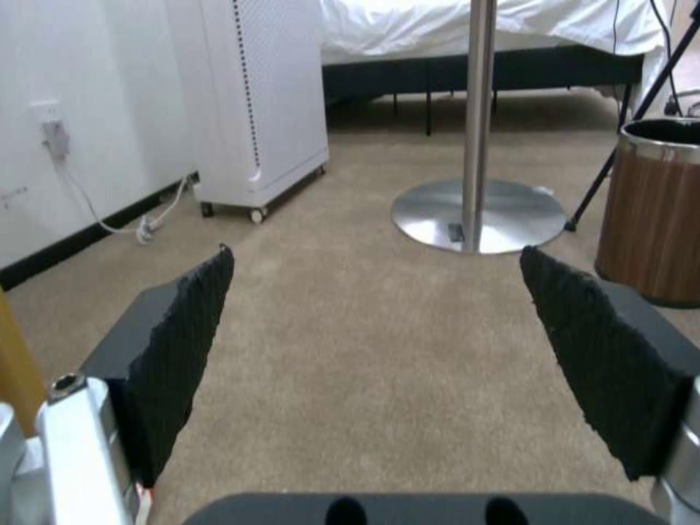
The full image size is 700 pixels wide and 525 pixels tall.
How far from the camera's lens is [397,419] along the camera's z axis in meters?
0.598

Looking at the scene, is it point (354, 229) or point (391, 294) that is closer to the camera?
point (391, 294)

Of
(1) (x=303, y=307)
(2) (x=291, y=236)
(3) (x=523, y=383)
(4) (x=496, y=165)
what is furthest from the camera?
(4) (x=496, y=165)

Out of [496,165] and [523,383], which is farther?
[496,165]

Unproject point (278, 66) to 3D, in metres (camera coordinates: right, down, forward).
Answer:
(-0.263, -0.531, 1.290)

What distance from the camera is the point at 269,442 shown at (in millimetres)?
582

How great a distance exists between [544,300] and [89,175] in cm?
158.4

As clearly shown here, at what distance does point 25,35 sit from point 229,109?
627mm

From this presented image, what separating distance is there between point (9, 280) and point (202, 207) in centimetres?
60.3

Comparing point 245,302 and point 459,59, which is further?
point 459,59

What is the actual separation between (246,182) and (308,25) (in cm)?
58.0

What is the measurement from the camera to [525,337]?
72.5cm

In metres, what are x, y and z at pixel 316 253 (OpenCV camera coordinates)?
(-0.104, -0.015, 1.085)

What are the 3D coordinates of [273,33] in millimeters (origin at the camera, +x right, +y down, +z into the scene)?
(-272, -601, 1247)

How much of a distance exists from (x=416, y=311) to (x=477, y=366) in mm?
184

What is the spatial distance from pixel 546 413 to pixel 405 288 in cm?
39.6

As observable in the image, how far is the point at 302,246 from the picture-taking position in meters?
1.128

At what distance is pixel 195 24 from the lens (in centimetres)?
112.8

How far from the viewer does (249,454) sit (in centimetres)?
56.8

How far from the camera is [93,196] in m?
1.316

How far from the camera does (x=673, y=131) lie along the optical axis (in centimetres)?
81.9

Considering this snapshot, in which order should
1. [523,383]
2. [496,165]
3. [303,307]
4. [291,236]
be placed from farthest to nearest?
[496,165], [291,236], [303,307], [523,383]

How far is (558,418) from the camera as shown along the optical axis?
1.874ft
